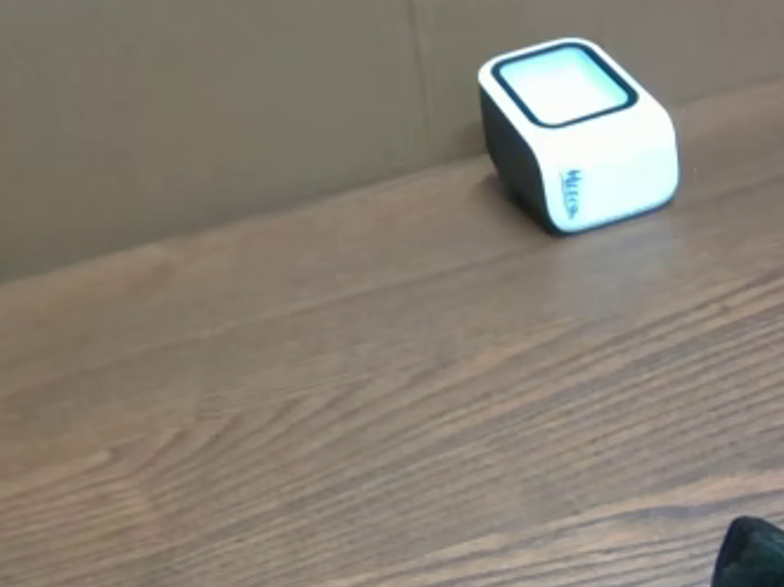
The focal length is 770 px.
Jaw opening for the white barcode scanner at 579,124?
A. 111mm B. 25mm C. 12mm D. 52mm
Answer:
A
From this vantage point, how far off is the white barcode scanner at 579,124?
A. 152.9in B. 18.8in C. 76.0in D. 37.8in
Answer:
B
